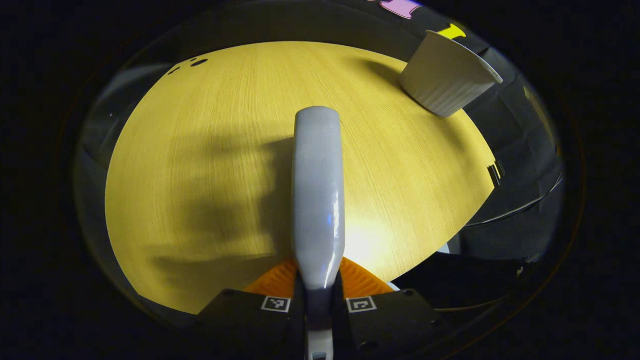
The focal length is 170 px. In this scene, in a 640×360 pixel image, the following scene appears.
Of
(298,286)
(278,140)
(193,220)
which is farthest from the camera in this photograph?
(278,140)

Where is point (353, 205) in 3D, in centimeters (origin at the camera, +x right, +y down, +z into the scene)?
(3.7, 3.2, 17.4)

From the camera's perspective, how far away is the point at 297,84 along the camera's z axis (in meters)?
0.224

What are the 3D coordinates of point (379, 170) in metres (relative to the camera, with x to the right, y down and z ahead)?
(0.076, -0.014, 0.197)

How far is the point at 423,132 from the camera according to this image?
0.256 meters

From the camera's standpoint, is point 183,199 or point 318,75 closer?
point 183,199

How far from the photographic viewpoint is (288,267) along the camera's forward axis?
4.33 inches

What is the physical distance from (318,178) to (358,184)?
90 millimetres

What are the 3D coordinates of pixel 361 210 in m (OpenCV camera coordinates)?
(0.046, 0.038, 0.174)

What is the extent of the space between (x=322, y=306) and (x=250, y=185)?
0.144 metres

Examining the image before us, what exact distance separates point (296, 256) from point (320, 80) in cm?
29.7

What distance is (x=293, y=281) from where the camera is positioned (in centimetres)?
9.1

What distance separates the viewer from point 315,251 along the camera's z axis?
0.307 ft

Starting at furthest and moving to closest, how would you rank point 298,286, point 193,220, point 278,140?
point 278,140 → point 193,220 → point 298,286

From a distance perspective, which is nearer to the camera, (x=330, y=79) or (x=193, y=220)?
(x=193, y=220)

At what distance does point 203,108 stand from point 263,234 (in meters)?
0.221

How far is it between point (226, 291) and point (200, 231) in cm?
9.7

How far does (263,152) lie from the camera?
173 millimetres

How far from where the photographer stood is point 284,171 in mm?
171

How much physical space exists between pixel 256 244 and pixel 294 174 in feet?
0.311

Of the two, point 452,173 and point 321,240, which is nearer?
point 321,240

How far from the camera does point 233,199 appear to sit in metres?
0.149

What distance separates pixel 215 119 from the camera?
174 mm
